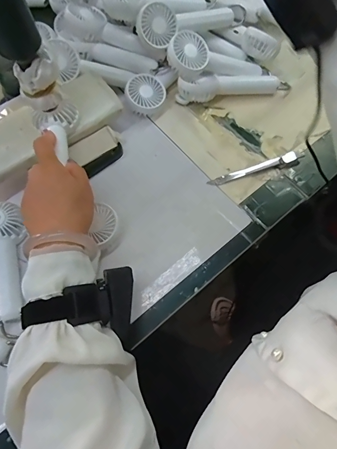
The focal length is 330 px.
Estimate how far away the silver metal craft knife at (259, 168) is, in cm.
45.6
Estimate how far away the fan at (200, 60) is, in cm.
48.2
